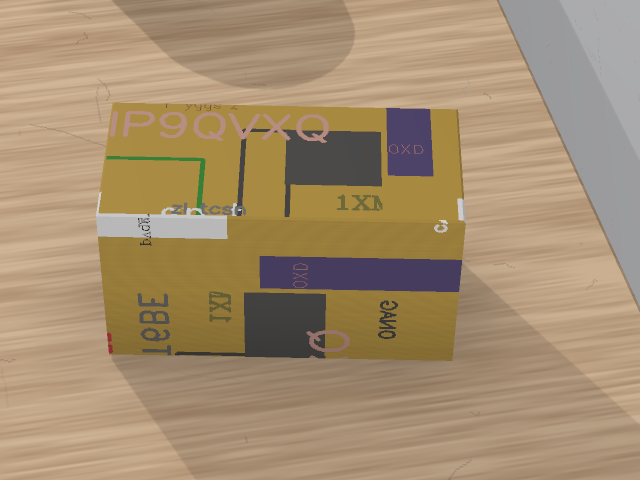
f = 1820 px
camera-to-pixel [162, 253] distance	63.8 centimetres.
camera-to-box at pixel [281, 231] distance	63.0 centimetres.
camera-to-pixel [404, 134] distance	65.9 centimetres.
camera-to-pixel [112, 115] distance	66.4 centimetres.
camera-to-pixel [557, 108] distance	93.2 centimetres.
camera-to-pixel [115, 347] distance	67.2 centimetres.
